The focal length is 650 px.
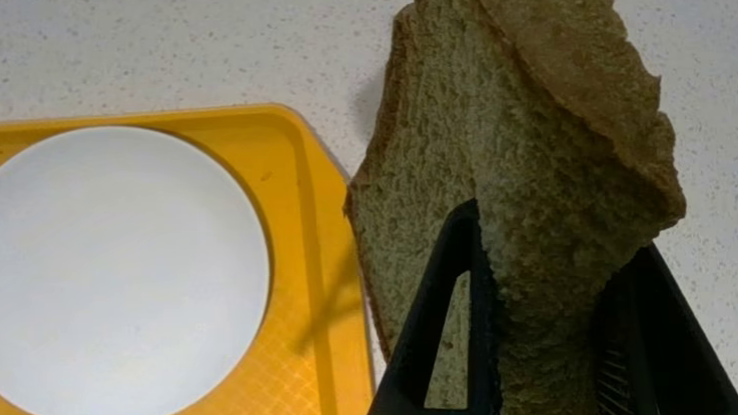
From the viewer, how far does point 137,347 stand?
46.4 centimetres

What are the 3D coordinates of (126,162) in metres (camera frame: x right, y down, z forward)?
(-0.163, -0.030, 0.478)

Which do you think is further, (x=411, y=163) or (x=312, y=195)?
(x=312, y=195)

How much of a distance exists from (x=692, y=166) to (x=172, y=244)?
389 millimetres

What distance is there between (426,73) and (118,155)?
39.4cm

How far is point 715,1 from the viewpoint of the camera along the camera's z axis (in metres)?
0.49

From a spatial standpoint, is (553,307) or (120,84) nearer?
(553,307)

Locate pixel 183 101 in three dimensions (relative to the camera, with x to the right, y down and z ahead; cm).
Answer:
(-13.1, -7.6, 50.3)

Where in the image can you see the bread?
(527,141)

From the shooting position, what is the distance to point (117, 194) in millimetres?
480

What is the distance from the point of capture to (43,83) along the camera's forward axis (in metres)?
0.51

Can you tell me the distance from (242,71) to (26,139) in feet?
0.49

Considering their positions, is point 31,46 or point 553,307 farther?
point 31,46

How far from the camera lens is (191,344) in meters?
0.46

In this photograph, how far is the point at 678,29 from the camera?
1.592 ft

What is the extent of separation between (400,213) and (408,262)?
12mm

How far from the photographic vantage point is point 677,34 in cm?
48.5

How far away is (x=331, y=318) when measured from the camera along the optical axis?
0.46 m
